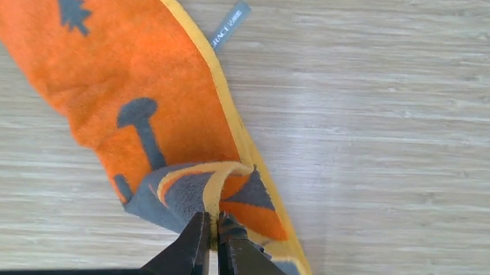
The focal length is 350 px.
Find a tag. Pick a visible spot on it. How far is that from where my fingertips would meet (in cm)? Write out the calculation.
Where the fingertips would meet: at (213, 222), depth ~ 14.9 cm
Tag: at (239, 13), depth ~ 28.2 cm
Ahead = object depth - fingertip depth = 28.2 - 14.9 = 13.3 cm
Right of the fingertips ~ 1.9 cm
Down from the fingertips ~ -15.6 cm
Straight-line distance = sqrt(ahead**2 + right**2 + down**2) = sqrt(13.3**2 + 1.9**2 + (-15.6)**2) = 20.6 cm
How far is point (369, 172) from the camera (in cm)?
31.6
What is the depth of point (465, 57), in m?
0.293
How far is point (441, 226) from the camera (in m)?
0.330
